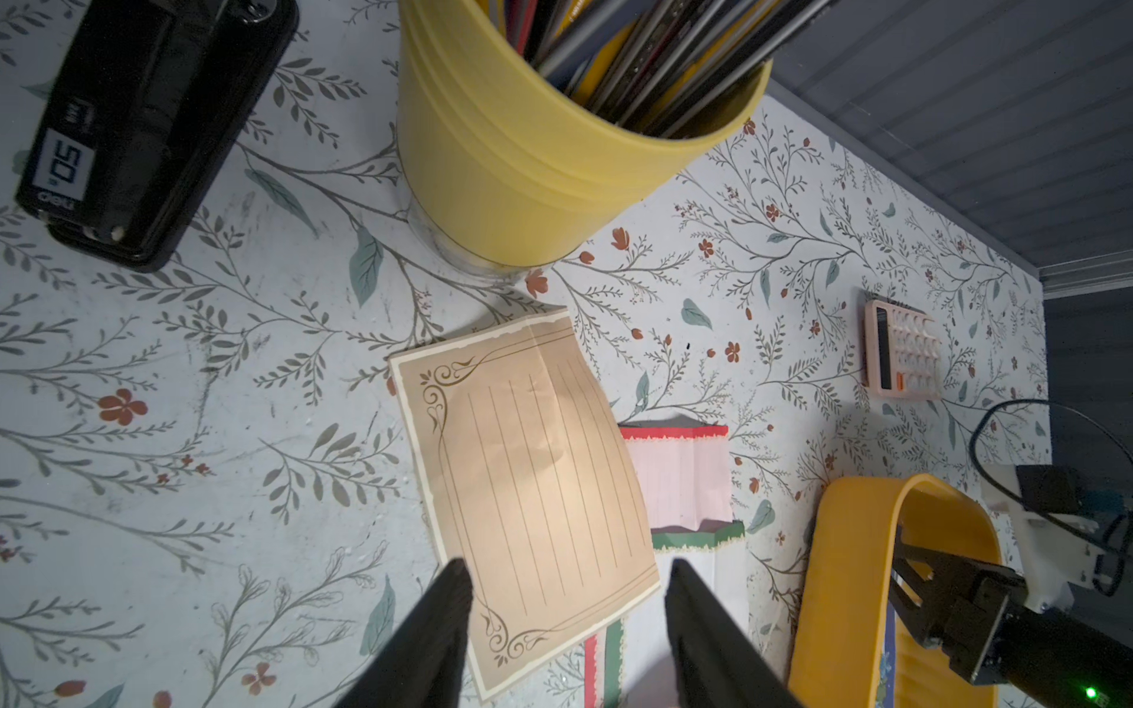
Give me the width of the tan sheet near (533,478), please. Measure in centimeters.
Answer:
12.6 cm
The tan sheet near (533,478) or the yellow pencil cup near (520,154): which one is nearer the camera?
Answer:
The yellow pencil cup
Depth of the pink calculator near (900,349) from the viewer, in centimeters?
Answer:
38.8 cm
